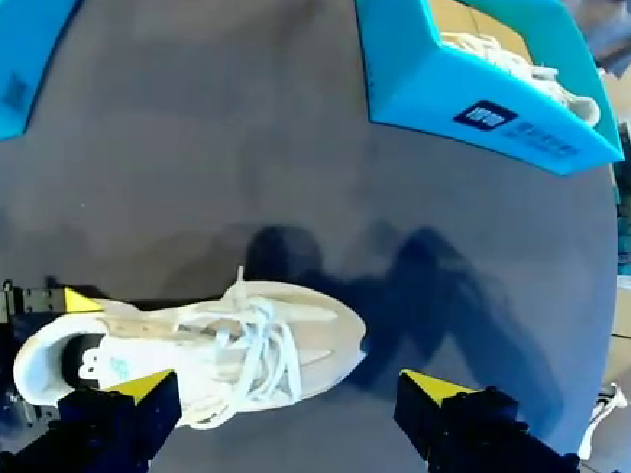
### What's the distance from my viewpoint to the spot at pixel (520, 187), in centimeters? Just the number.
35.7

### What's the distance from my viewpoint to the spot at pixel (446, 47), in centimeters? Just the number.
17.5

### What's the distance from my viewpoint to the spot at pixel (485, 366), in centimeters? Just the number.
32.5

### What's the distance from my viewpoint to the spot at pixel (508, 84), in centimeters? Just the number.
19.8

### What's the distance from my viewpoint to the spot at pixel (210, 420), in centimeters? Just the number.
17.3

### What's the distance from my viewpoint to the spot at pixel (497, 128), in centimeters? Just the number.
28.0

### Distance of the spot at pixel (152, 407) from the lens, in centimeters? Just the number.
7.3

